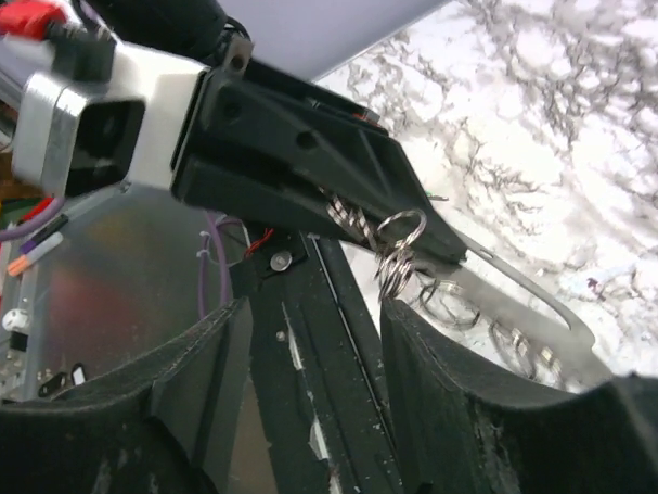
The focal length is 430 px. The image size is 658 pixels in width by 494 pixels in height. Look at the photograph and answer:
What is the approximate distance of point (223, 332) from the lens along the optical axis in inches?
4.23

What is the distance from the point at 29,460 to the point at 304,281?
0.488 m

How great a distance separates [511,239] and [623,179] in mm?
128

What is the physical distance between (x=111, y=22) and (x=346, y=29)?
0.603 meters

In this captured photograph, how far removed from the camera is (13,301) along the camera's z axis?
2.483ft

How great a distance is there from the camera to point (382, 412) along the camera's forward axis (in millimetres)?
422

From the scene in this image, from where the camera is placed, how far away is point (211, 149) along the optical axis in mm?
184

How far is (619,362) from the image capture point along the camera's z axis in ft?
1.175

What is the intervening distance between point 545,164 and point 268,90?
403mm

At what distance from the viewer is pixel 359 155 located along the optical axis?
20.5cm

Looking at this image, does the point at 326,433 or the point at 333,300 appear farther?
the point at 333,300

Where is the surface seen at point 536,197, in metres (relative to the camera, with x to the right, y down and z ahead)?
(0.228, -0.055, 0.464)

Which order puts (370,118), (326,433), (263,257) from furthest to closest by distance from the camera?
(263,257) > (326,433) > (370,118)

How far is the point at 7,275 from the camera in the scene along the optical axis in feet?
2.660

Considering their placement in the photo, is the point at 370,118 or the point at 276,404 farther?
the point at 276,404

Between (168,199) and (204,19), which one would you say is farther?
(168,199)

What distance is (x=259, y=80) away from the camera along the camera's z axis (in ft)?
0.650

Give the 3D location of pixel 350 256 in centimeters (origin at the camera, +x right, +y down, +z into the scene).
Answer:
(2.7, 1.2, 52.4)

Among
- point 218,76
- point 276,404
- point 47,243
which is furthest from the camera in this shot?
point 47,243

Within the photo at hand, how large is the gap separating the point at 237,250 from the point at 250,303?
95 mm

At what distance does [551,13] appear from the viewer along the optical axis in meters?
0.590

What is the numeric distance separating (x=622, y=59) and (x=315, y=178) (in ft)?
1.717

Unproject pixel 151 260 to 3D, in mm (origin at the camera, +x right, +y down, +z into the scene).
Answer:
(-279, 21, 666)
